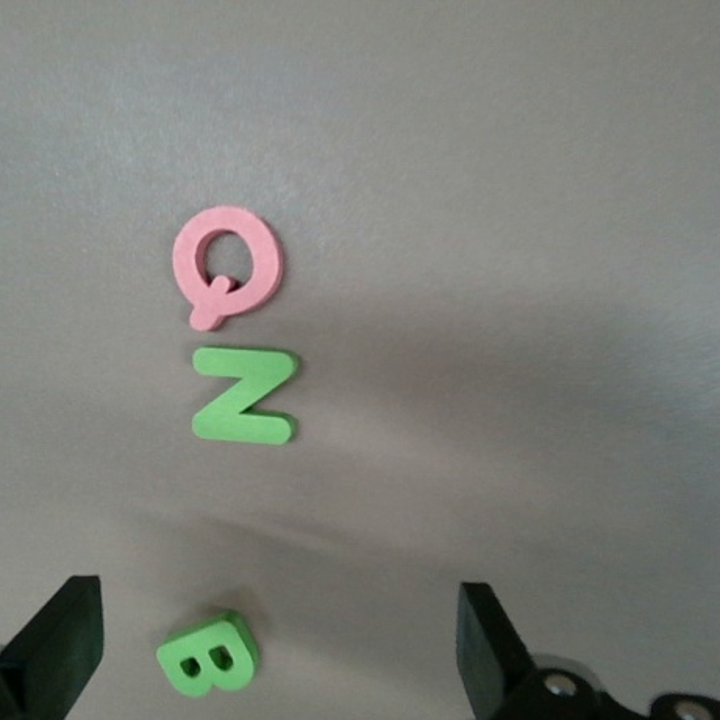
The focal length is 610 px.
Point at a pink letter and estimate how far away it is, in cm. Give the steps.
Location: (214, 297)
Edge pixels: (178, 285), (274, 237)
Apparent size = √((274 - 178)² + (285 - 237)²) = 107 px
Physical size ≈ 3.4 cm
Distance = focal length × physical size / apparent size = 610 × 3.4 / 107 = 19.4 cm
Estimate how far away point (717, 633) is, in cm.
19.4
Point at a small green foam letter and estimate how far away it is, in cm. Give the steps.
Location: (214, 655)
Edge pixels: (169, 677), (254, 641)
Apparent size = √((254 - 169)² + (677 - 641)²) = 92 px
Physical size ≈ 3.3 cm
Distance = focal length × physical size / apparent size = 610 × 3.3 / 92 = 21.9 cm
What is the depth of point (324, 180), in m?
0.185
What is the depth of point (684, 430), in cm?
18.5
